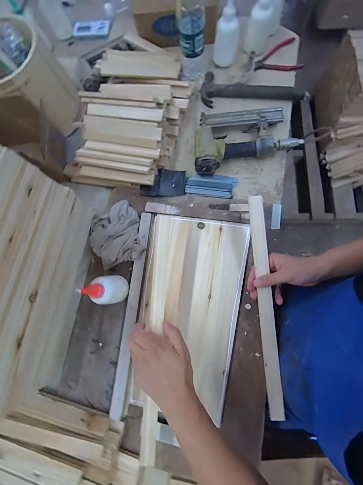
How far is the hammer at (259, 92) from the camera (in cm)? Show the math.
Edges: (203, 80), (303, 98)
Physical size across the line of sight: about 28.3 cm
Size in the image = sqrt((303 - 203)^2 + (98 - 80)^2) = 102 px
Focal length: about 200 px
Depth = focal length * physical size / size in the image = 200 * 28.3 / 102 = 55.5 cm
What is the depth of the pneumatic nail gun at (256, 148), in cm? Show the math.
Edges: (196, 173), (303, 139)
Physical size across the line of sight: about 29.1 cm
Size in the image = sqrt((303 - 196)^2 + (173 - 139)^2) = 112 px
Depth = focal length * physical size / size in the image = 200 * 29.1 / 112 = 52.0 cm
